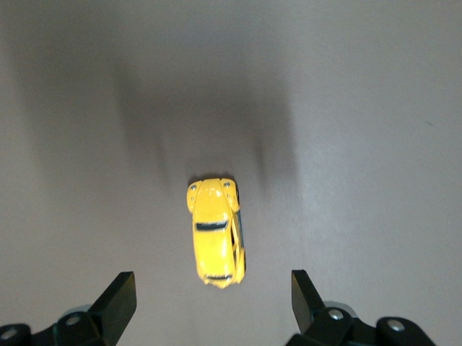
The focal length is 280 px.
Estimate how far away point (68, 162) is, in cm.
27.9
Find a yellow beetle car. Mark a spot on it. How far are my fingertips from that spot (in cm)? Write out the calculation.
Where the fingertips would meet: pixel (214, 275), depth: about 16.4 cm
Yellow beetle car: pixel (212, 198), depth: about 23.7 cm
Forward = object depth - fingertip depth = 23.7 - 16.4 = 7.3 cm
Right of the fingertips: about -0.6 cm
Down from the fingertips: about -3.9 cm
Distance = sqrt(forward^2 + right^2 + down^2) = sqrt(7.3^2 + (-0.6)^2 + (-3.9)^2) = 8.3 cm
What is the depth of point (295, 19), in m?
0.23
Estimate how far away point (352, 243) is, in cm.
25.6
